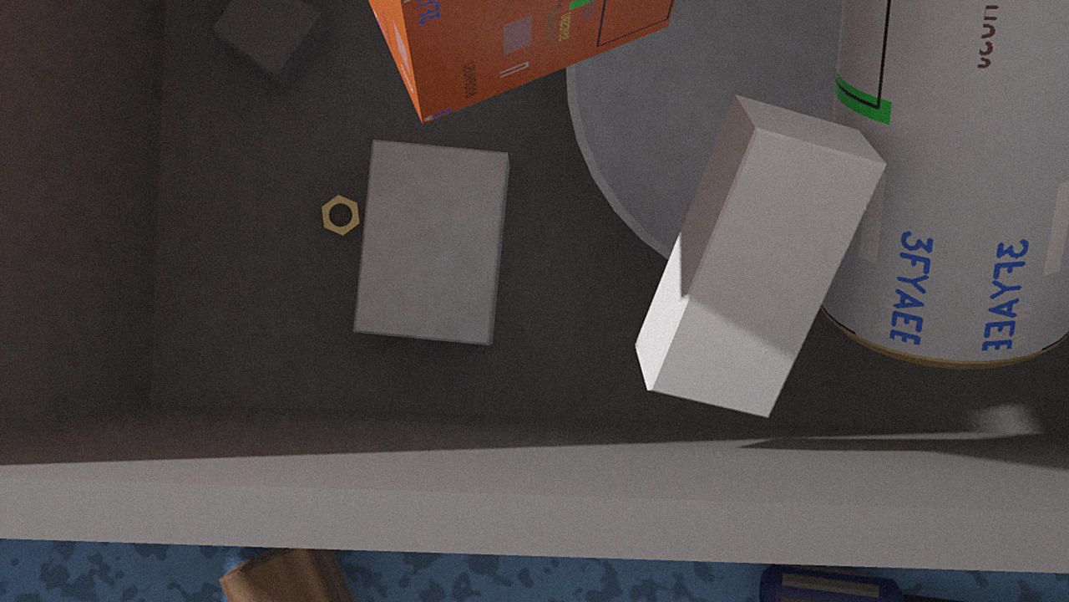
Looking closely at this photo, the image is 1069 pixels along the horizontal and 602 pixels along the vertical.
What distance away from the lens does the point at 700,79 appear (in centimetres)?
46.8

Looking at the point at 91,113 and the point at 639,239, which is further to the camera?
the point at 639,239

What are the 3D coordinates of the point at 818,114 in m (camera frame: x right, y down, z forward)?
(0.104, -0.068, 0.468)

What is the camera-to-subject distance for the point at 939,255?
1.123 feet

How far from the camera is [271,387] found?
470mm

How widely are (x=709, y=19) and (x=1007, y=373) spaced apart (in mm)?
170

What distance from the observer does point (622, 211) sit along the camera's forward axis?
1.377 ft

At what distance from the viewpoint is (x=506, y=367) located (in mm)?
470

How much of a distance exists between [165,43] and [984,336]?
12.01 inches

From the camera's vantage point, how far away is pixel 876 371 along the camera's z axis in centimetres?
47.0

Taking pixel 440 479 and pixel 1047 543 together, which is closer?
pixel 1047 543

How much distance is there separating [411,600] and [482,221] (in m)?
0.145

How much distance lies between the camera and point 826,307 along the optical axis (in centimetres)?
38.0

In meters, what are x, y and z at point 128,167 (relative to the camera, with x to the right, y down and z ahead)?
(-0.138, -0.045, 0.436)

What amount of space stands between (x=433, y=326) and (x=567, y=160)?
0.085 metres

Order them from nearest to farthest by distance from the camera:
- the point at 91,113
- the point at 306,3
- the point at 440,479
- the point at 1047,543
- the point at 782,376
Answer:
the point at 1047,543 < the point at 440,479 < the point at 782,376 < the point at 91,113 < the point at 306,3

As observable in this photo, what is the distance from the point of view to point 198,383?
0.470 meters
